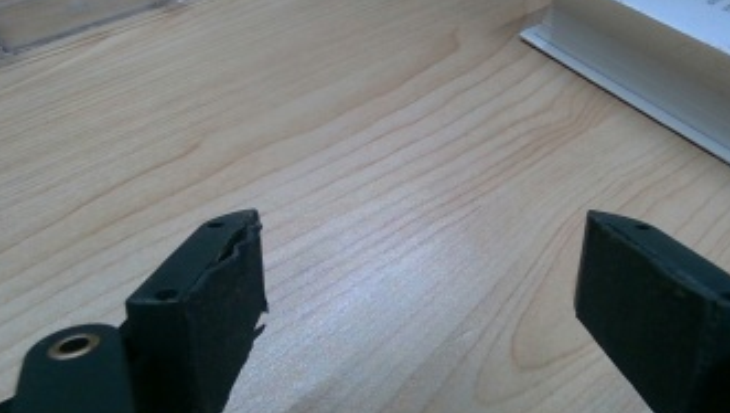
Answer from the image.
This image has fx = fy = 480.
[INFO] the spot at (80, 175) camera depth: 7 inches
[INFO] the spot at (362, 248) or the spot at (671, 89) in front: The spot at (362, 248)
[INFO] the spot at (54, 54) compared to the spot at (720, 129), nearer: The spot at (720, 129)
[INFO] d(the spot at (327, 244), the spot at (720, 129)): 6 inches
